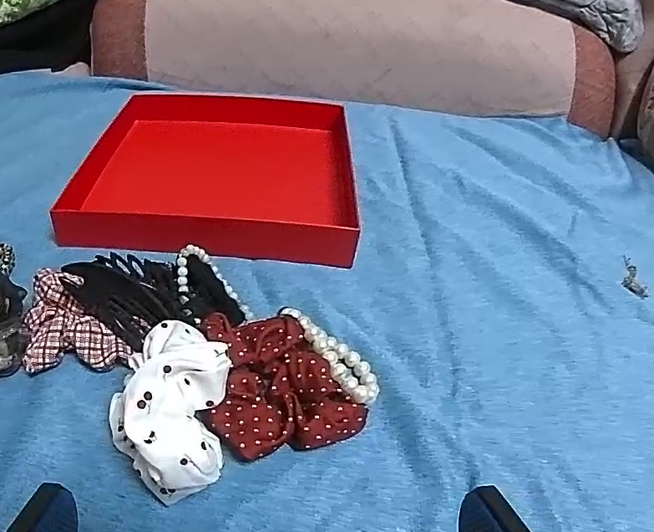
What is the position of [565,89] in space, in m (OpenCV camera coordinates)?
(0.364, -0.277, 0.693)

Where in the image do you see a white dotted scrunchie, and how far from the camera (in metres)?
(169, 414), 0.200 metres

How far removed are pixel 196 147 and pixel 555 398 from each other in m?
0.402

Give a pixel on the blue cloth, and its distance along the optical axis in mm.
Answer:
(529, 355), 340 mm

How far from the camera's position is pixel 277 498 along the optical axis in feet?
0.766

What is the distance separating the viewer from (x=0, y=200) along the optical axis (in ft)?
1.328

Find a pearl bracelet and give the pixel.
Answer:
(345, 355)

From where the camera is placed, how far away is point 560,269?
0.423 meters

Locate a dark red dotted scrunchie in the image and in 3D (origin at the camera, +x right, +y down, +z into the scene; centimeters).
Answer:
[286, 397], at (-2.0, 6.7, 25.7)

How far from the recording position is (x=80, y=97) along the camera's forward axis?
23.84 inches

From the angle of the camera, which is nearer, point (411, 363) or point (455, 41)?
point (411, 363)

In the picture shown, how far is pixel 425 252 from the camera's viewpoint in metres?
0.422

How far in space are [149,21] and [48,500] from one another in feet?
2.293

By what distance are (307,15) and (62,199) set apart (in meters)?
0.442

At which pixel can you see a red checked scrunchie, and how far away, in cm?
(65, 330), 27.3 cm

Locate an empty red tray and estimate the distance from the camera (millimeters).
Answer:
(220,180), 461 millimeters

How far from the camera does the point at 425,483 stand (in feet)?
0.822

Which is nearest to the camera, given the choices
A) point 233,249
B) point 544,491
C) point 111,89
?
point 544,491

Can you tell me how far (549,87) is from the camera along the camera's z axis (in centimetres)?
69.1

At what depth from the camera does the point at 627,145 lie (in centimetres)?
71.6

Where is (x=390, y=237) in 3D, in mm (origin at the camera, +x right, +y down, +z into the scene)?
(53, -25, 429)

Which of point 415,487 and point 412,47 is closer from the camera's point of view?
point 415,487

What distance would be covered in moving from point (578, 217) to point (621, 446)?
28.2 cm
